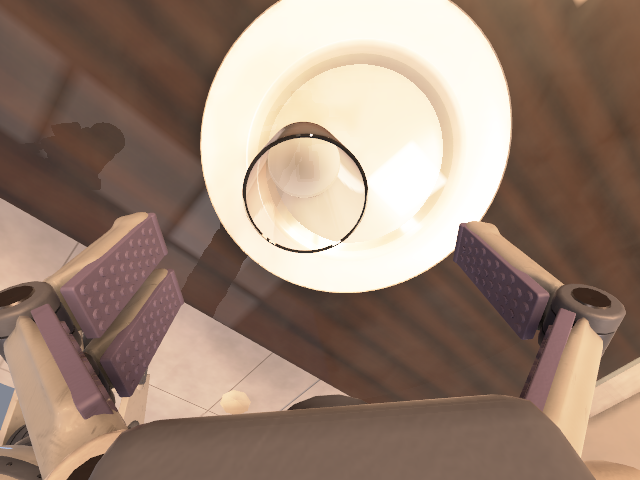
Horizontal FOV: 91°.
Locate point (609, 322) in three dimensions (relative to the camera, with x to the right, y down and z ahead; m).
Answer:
(0.073, 0.021, 0.078)

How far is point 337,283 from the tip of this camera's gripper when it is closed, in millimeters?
194

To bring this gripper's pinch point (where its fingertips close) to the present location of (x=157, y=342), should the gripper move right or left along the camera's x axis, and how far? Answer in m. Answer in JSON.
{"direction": "left", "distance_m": 0.058}

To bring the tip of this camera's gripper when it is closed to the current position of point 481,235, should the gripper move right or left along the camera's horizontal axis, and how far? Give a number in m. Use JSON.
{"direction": "right", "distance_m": 0.063}

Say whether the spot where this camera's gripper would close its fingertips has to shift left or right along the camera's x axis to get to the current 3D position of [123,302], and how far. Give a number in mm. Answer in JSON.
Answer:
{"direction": "left", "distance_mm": 60}

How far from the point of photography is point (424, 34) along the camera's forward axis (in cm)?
22.5

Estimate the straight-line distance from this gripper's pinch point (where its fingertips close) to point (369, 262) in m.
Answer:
0.190

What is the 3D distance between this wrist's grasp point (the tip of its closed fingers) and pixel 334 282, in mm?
193

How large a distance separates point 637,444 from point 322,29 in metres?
2.536

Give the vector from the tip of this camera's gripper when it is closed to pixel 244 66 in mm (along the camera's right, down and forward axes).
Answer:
(-53, -131, 94)

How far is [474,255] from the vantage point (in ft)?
0.393

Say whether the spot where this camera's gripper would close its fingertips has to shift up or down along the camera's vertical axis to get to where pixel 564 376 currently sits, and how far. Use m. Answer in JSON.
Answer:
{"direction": "down", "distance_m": 0.024}

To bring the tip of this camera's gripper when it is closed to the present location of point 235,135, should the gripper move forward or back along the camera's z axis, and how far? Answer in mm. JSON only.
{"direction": "forward", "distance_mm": 117}

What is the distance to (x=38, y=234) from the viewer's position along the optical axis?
3.671 feet

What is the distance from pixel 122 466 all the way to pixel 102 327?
8.5cm

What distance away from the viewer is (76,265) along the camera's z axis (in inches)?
3.42

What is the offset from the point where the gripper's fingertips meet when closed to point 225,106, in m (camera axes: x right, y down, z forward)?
(-0.070, -0.106, 0.106)

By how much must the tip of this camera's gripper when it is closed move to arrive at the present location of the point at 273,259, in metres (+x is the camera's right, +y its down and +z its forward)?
(-0.043, 0.015, 0.171)

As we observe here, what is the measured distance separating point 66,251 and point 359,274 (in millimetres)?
1289

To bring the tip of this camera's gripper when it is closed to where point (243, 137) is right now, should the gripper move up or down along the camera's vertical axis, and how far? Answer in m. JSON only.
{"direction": "up", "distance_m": 0.087}
